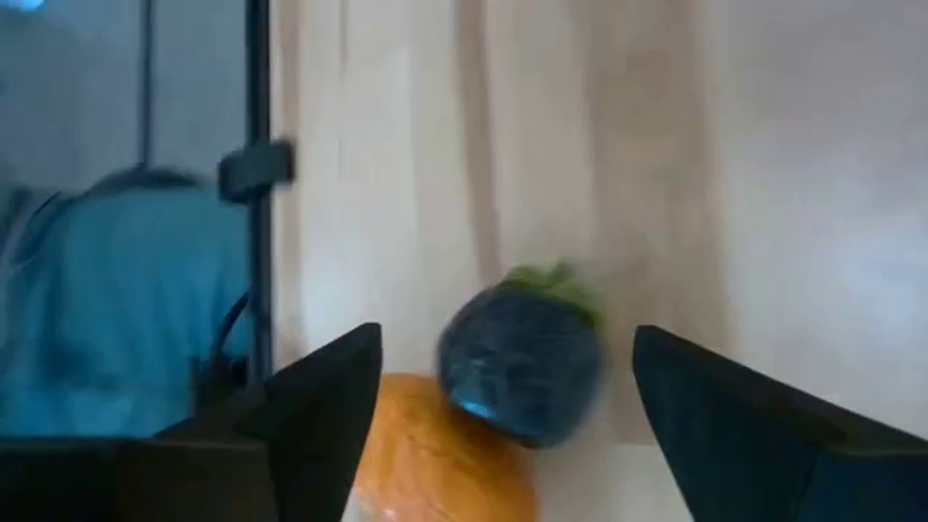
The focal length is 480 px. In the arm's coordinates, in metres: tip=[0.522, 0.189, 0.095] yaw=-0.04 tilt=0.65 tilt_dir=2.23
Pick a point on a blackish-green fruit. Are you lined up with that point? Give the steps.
Blackish-green fruit: pixel (518, 361)
Spot straight below the gripper: (561, 337)
Offset right in the picture ≈ -0.012 m
Offset up in the picture ≈ -0.006 m
Picture right, in the arm's axes = (cos(yaw), sin(yaw)) = (cos(-0.04), sin(-0.04)) = (0.999, -0.040)
Picture up, in the arm's axes = (-sin(yaw), cos(yaw)) = (0.040, 0.999)
Move = offset right × picture right + offset up × picture up = -0.012 × (0.999, -0.040) + (-0.006) × (0.040, 0.999) = (-0.012, -0.006) m
Goal = tip + move = (0.522, 0.189) + (-0.012, -0.006) = (0.510, 0.183) m
Distance to move = √((-0.012)² + (-0.006)²) = 0.013 m
Lined up (within 0.02 m)? 0.013 < 0.02, so yes
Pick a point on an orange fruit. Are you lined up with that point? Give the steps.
Orange fruit: pixel (434, 464)
Spot straight below the gripper: (561, 337)
Offset right in the picture ≈ -0.044 m
Offset up in the picture ≈ -0.043 m
Picture right, in the arm's axes = (cos(yaw), sin(yaw)) = (cos(-0.04), sin(-0.04)) = (0.999, -0.040)
Picture up, in the arm's axes = (-sin(yaw), cos(yaw)) = (0.040, 0.999)
Move = offset right × picture right + offset up × picture up = -0.044 × (0.999, -0.040) + (-0.043) × (0.040, 0.999) = (-0.046, -0.041) m
Goal = tip + move = (0.522, 0.189) + (-0.046, -0.041) = (0.476, 0.148) m
Distance to move = √((-0.046)² + (-0.041)²) = 0.062 m
Lined up (within 0.02 m)? 0.062 ≥ 0.02, so no
